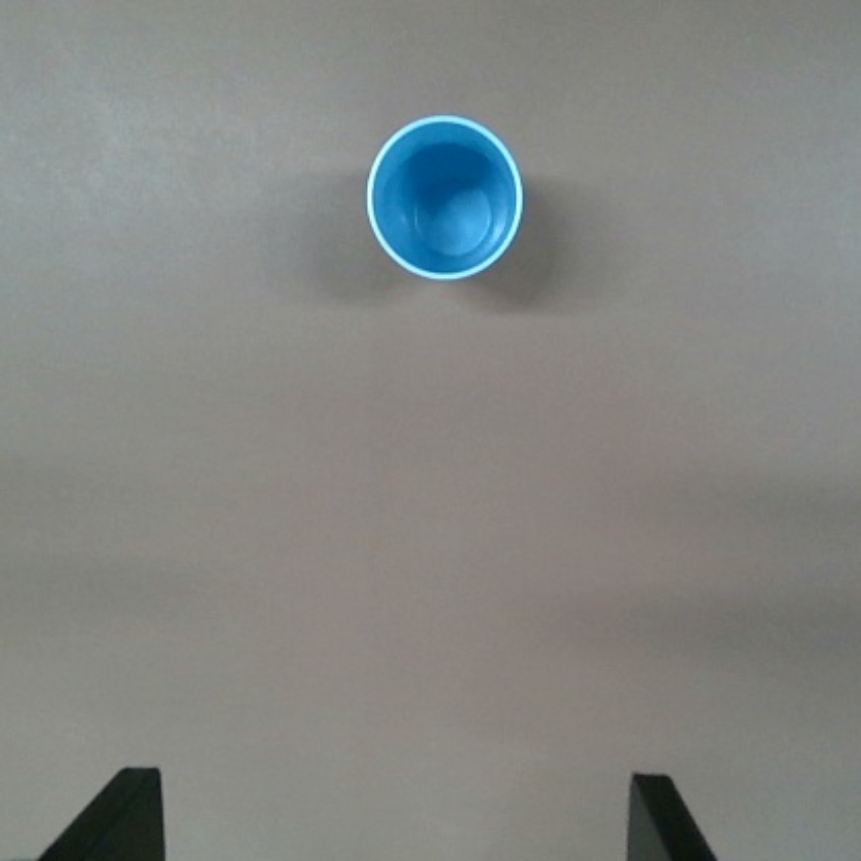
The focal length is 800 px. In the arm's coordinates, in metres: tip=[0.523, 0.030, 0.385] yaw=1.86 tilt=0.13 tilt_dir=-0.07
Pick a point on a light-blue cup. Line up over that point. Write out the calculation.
Light-blue cup: pixel (442, 184)
Going straight down, the gripper lands at: (458, 454)
Gap right in the picture ≈ -0.008 m
Gap up in the picture ≈ 0.170 m
Picture right, in the arm's axes = (cos(yaw), sin(yaw)) = (cos(1.86), sin(1.86)) = (-0.285, 0.958)
Picture up, in the arm's axes = (-sin(yaw), cos(yaw)) = (-0.958, -0.285)
Move = gap right × picture right + gap up × picture up = -0.008 × (-0.285, 0.958) + 0.170 × (-0.958, -0.285) = (-0.161, -0.056) m
Target = tip + move = (0.523, 0.030) + (-0.161, -0.056) = (0.362, -0.026) m
Distance to move = √((-0.161)² + (-0.056)²) = 0.170 m
Lined up before moving (within 0.02 m)? 0.170 ≥ 0.02, so no
